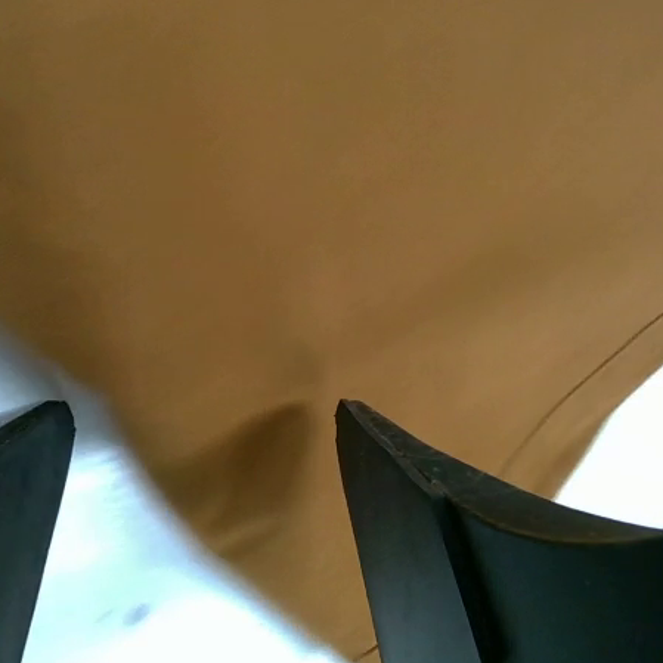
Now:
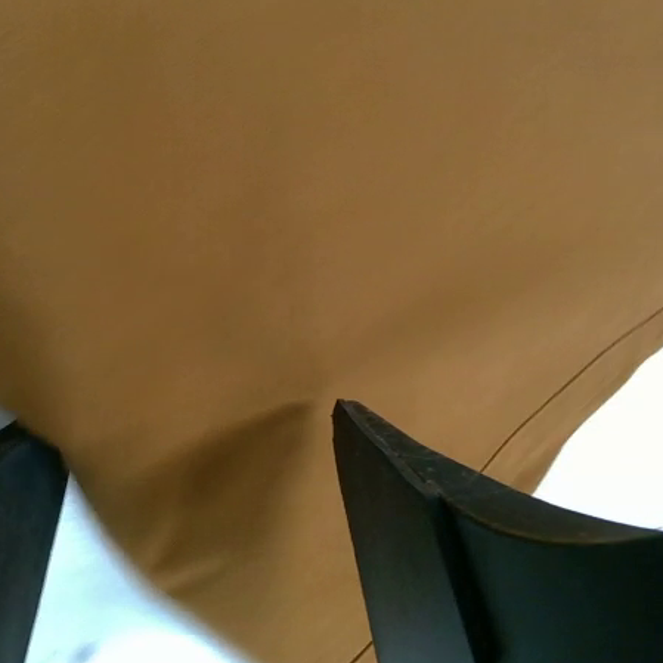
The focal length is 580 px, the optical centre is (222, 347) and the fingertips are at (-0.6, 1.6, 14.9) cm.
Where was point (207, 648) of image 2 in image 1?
[256, 614]
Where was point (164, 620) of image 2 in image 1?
[216, 585]
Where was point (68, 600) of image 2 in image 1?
[124, 559]
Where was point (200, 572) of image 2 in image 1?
[249, 533]
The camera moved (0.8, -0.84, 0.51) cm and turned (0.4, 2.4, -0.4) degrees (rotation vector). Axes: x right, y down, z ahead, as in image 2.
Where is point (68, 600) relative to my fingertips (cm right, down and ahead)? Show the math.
Same point in image 1: (124, 559)
Lens distortion: small
With the camera's turn undone = (124, 559) rotated by (-0.4, -2.4, 0.4) degrees = (97, 565)
Disparity in y = 565 − 600 = -35 px
Pixels from centre = 565 − 347 = 218 px
Depth = (focal length × move down − pixels from centre × move ahead) / disparity = (580 × (-0.84) − 218 × 0.51) / (-35) = (-487.2 − 111.18) / (-35) = -598.38 / (-35) = 17.1 cm
Right of the camera = (x − centre x) × depth / focal length = (68 − 222) × 17.1 / 580 = -4.5 cm
Down from the camera = (y − centre y) × depth / focal length = (600 − 347) × 17.1 / 580 = 7.5 cm
From the fingertips = (right, down, depth) − fingertips = (-4.5, 7.5, 17.1) − (-0.6, 1.6, 14.9) = (-3.9, 5.9, 2.2) cm
Between the fingers? no
